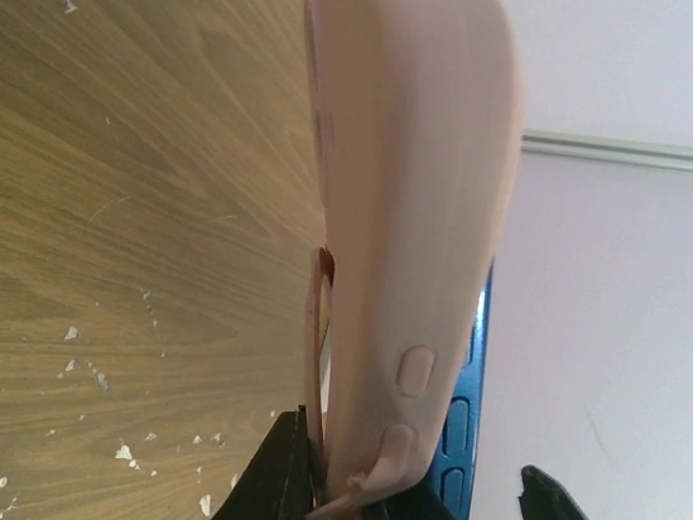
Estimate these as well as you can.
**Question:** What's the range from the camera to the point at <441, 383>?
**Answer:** 2.4 in.

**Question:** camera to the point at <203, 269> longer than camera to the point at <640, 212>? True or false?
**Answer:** False.

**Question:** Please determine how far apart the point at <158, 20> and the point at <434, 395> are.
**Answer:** 8.6 in.

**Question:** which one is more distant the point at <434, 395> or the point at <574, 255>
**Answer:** The point at <574, 255>.

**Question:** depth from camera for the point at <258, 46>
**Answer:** 11.3 in.

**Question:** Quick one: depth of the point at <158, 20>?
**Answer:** 8.5 in.

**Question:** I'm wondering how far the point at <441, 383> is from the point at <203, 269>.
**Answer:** 9.6 in.

